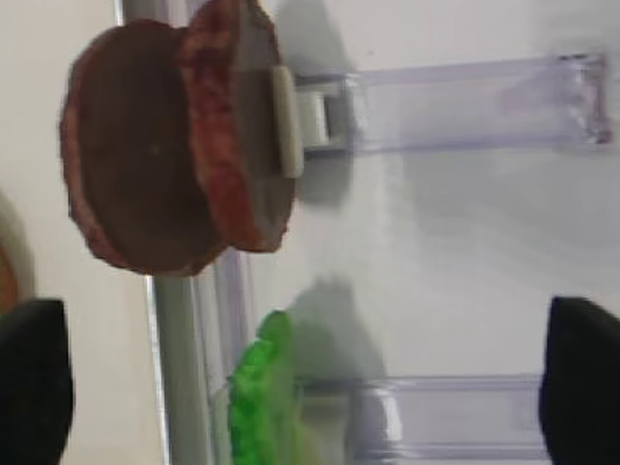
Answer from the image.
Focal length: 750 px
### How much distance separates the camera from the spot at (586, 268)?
0.30 m

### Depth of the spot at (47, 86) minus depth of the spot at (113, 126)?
0.07 m

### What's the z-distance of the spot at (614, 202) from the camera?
0.29 m

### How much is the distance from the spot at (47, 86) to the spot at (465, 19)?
0.18 m

